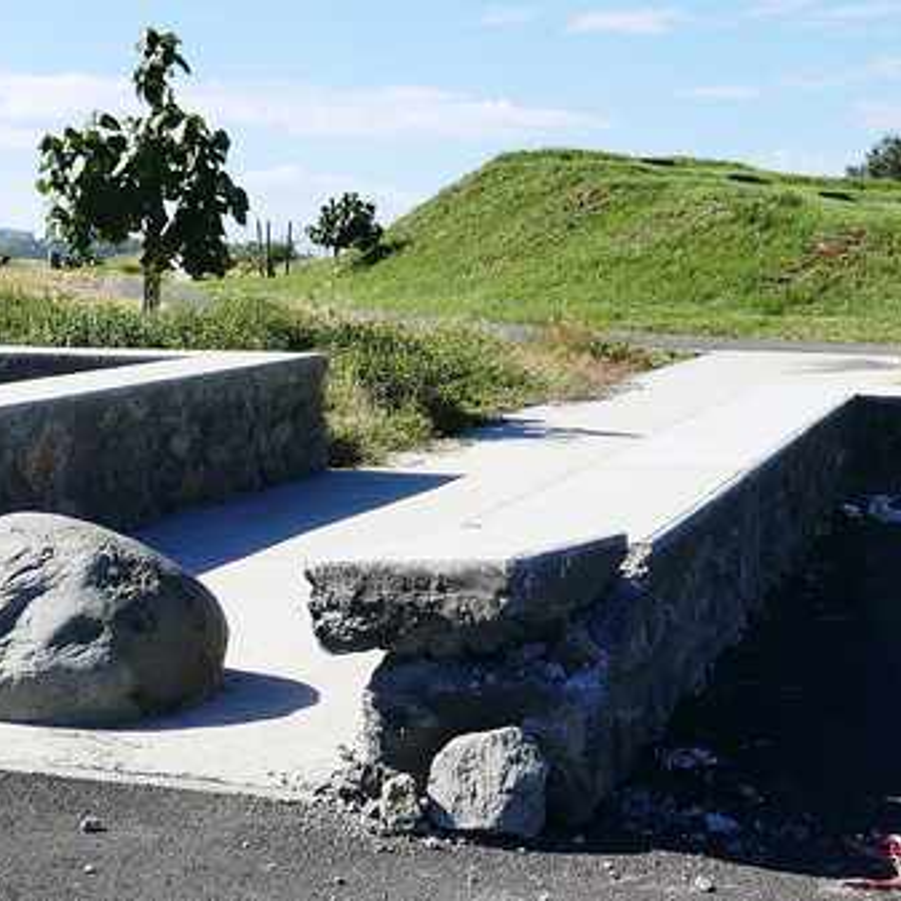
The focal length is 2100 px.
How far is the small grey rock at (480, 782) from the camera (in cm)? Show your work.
Opposite edges: (425, 780), (550, 780)
Actual size ≈ 30.3 cm
Size in the image = 550 − 425 = 125 px
Depth = focal length × actual size ÷ size in the image = 2100 × 30.3 ÷ 125 = 509.0 cm
